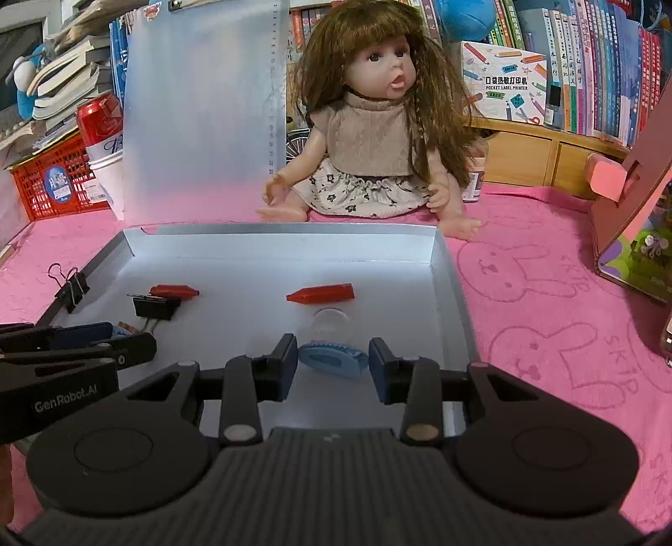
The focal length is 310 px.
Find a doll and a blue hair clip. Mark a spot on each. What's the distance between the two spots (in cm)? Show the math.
Doll: at (381, 95), depth ≈ 25.0 cm
Blue hair clip: at (337, 359), depth ≈ 16.4 cm
Gap across the image ≈ 20.9 cm
Depth gap = 25.0 - 16.4 = 8.6 cm
Total distance = sqrt(gap across the image^2 + depth gap^2) = sqrt(20.9^2 + 8.6^2) = 22.6 cm
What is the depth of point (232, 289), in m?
0.23
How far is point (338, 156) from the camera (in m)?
0.31
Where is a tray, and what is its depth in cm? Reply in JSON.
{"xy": [243, 268], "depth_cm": 24.7}
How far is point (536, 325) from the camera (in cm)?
18.5
